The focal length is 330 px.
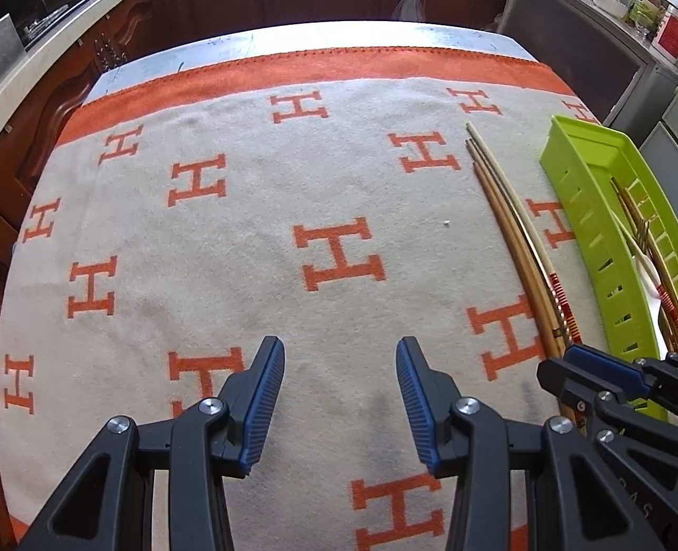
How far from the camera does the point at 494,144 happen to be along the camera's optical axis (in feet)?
0.790

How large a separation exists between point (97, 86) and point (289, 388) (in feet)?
1.546

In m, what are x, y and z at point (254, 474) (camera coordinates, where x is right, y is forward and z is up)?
(-0.043, 0.139, -0.102)

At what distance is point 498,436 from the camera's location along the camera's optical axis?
0.211 ft

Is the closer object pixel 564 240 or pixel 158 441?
pixel 158 441

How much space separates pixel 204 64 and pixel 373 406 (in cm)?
38.9

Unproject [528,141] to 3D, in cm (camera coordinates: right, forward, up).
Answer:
(17.8, 24.6, 12.2)

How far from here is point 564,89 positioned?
0.306 meters

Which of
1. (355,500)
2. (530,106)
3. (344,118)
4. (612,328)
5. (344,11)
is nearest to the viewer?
(355,500)

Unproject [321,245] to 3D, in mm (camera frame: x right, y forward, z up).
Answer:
(-10, 194, 18)

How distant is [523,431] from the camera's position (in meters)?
0.067

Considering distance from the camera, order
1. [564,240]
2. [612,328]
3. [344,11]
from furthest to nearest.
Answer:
1. [344,11]
2. [564,240]
3. [612,328]

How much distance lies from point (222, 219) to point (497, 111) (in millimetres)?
272

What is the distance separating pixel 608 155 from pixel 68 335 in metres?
0.490

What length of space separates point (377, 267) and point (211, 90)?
246 millimetres

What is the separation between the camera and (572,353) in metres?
0.141

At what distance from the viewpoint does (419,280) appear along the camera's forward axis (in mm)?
186

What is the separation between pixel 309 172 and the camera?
0.717 feet

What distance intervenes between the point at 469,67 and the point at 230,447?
1.343 ft

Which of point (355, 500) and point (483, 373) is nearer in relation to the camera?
point (355, 500)

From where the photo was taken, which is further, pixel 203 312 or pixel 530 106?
pixel 530 106

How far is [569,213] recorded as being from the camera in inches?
8.14

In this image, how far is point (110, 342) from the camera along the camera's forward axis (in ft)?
0.534
